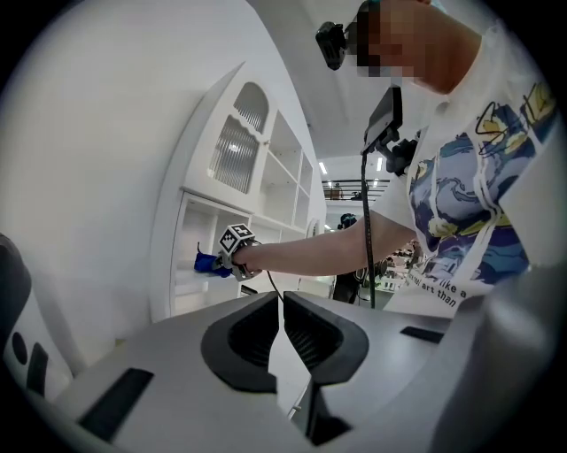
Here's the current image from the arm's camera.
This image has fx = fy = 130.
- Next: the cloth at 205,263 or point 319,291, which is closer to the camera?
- The cloth at 205,263.
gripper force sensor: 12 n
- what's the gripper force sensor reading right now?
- it reads 12 n
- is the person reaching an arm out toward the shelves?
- yes, their arm is stretched out toward the white shelves.
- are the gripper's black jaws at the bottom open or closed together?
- the black jaws are slightly open, with a gap between them.
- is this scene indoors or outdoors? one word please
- indoors
